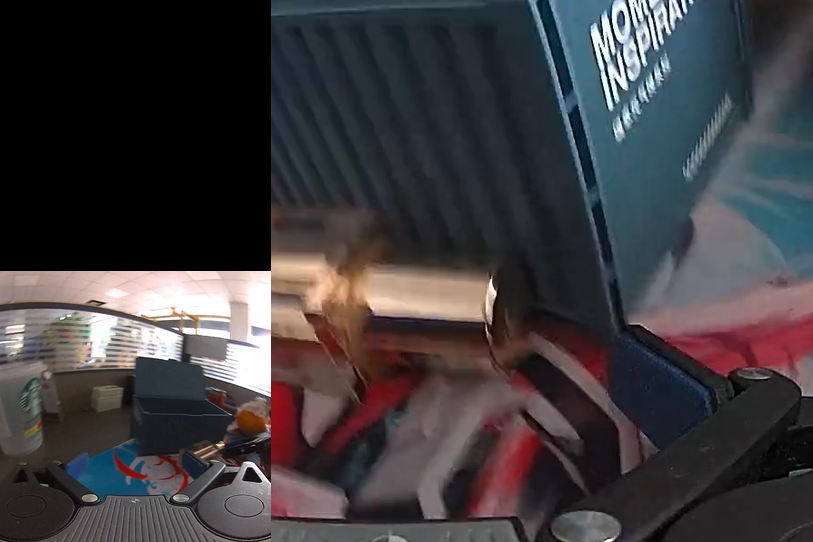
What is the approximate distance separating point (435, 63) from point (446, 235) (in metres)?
0.055

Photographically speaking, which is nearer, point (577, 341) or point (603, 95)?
point (603, 95)

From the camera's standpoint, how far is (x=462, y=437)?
0.163 meters

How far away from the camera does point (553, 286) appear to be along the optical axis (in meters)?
0.166

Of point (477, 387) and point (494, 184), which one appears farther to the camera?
point (477, 387)

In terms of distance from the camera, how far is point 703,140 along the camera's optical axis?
198 mm

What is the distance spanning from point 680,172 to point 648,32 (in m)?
0.047

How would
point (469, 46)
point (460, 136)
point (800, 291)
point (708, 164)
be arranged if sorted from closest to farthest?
point (469, 46), point (460, 136), point (800, 291), point (708, 164)

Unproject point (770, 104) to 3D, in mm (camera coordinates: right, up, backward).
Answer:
(87, 57, -235)

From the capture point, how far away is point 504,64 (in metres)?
0.122

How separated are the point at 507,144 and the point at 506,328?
1.88 inches

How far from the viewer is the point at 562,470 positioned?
15.0 cm

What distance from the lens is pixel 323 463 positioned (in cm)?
16.3

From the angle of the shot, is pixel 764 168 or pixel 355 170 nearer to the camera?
pixel 355 170

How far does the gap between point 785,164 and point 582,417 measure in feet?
0.353

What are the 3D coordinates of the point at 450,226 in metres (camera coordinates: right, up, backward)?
(-0.023, 0.011, -0.170)

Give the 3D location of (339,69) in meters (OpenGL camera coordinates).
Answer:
(-0.047, 0.048, -0.150)

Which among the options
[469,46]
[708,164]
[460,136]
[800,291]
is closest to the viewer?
[469,46]

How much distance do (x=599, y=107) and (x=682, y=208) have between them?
0.064m

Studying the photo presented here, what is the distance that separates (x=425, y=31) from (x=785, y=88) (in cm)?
16.4

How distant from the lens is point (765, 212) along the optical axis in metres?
0.195

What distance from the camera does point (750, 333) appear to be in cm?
16.4

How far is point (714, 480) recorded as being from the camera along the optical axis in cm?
7.4
